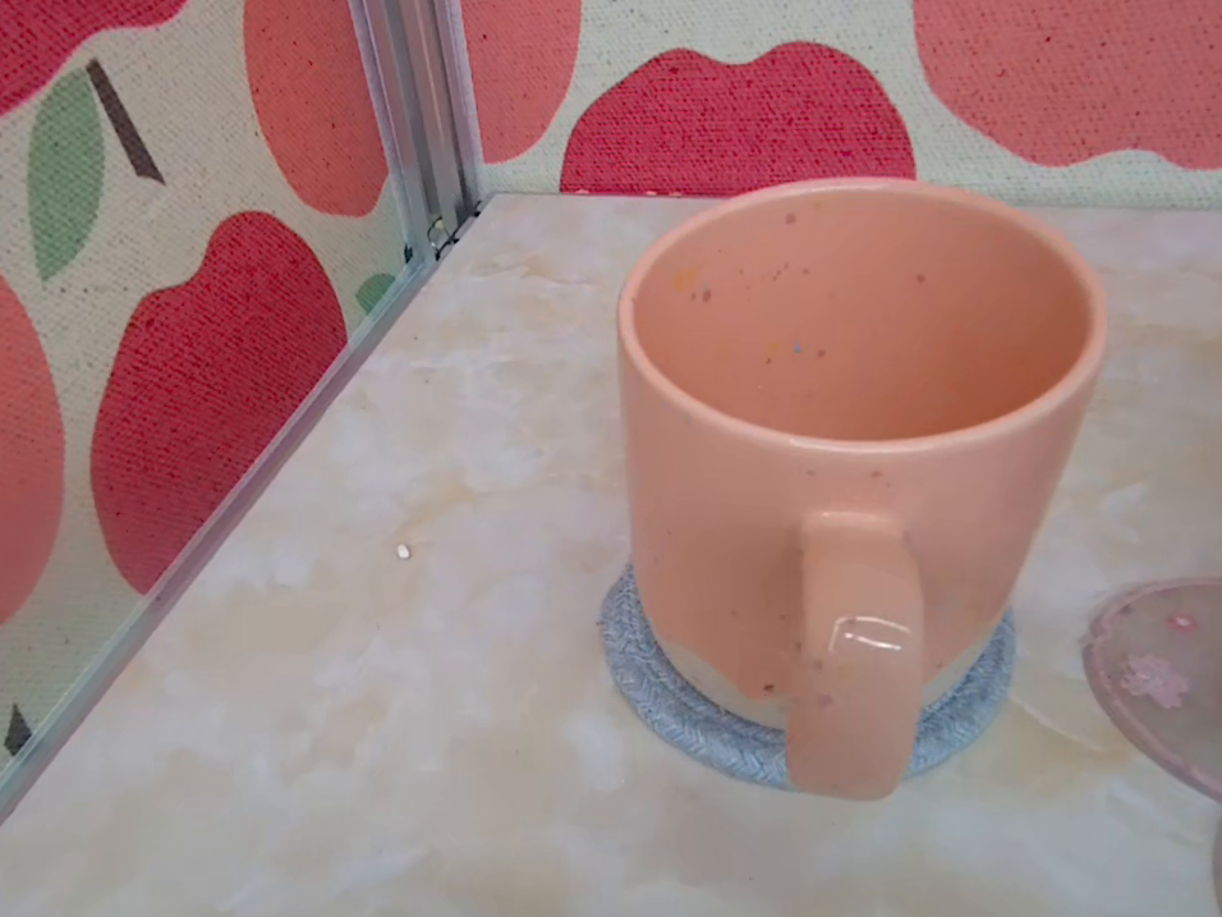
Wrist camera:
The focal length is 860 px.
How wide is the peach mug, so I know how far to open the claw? Around 82 mm
